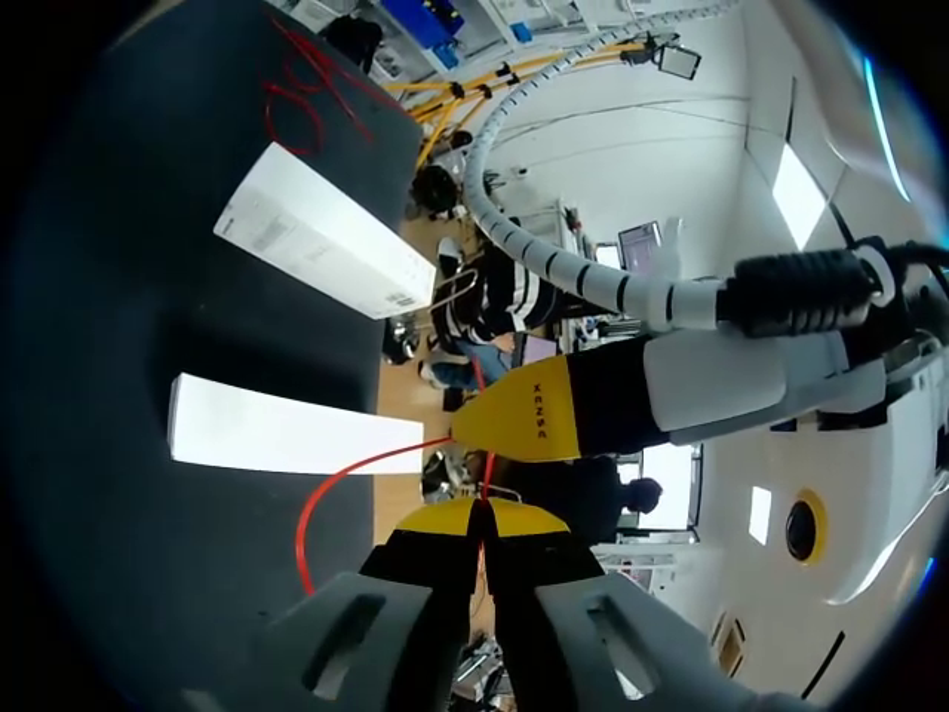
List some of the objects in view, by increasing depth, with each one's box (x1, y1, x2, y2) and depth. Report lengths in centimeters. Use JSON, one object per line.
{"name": "white box", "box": [214, 142, 436, 319], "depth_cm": 22.0}
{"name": "white box", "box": [168, 374, 424, 475], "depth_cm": 24.1}
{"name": "computer monitor", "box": [618, 221, 661, 273], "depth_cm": 211.0}
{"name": "computer monitor", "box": [593, 243, 624, 270], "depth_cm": 226.3}

